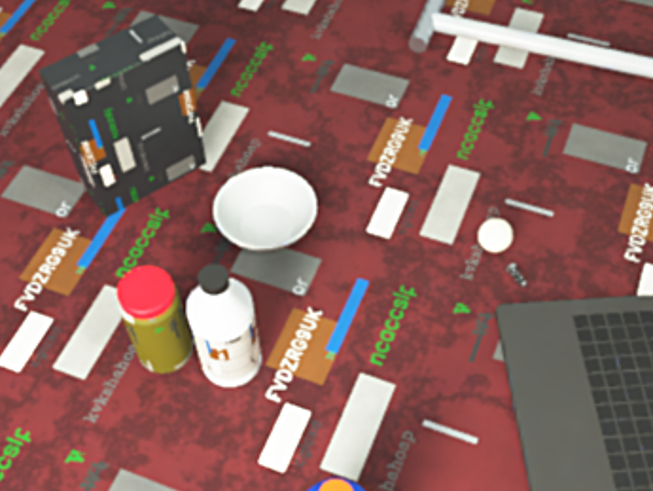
### What's the distance from my viewpoint to the ball at (494, 236)?
a. 104.2 centimetres b. 69.4 centimetres
a

### How far does the camera sit from the bottle at (224, 327)?
a. 47.1 centimetres b. 87.3 centimetres
b

### Find the depth of the jar at (154, 319).
a. 132.8 centimetres b. 88.9 centimetres c. 59.6 centimetres d. 198.2 centimetres
b

